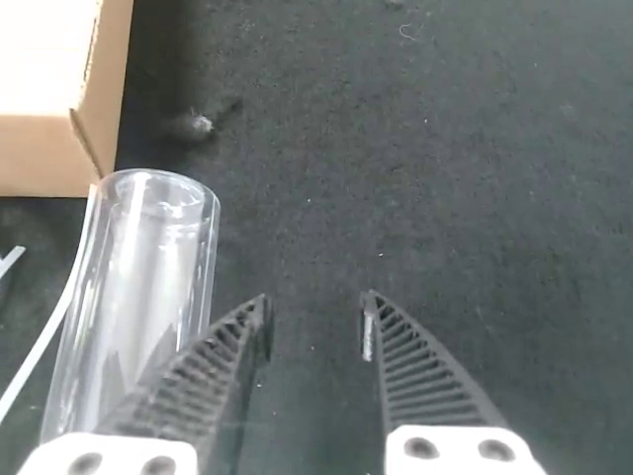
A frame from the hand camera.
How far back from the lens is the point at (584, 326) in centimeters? ~19.4 centimetres
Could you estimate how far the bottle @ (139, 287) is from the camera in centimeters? ~16.5 centimetres
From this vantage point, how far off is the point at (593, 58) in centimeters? ~25.3 centimetres
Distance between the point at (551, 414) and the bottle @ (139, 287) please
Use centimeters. ~16.8 centimetres
